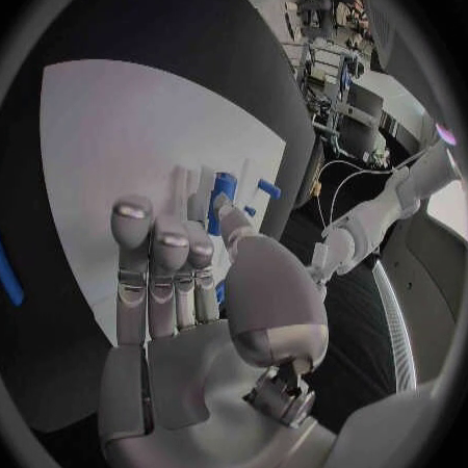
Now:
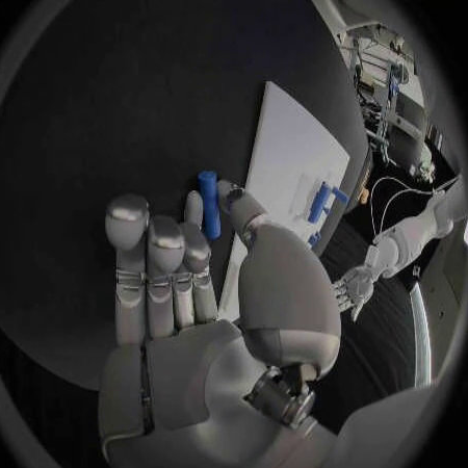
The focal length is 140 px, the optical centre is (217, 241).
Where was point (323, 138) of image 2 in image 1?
[218, 110]
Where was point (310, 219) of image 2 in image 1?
[211, 229]
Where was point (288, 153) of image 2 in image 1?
[125, 142]
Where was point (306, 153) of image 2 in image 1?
[175, 134]
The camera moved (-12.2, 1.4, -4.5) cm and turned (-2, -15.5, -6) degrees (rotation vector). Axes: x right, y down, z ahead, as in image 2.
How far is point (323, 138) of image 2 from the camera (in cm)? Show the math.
Same point in image 1: (218, 110)
Lens distortion: too large to triangulate
Depth ≈ 16.2 cm
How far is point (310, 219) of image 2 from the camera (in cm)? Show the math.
Same point in image 1: (211, 229)
Lens distortion: too large to triangulate
Depth ≈ 21.2 cm
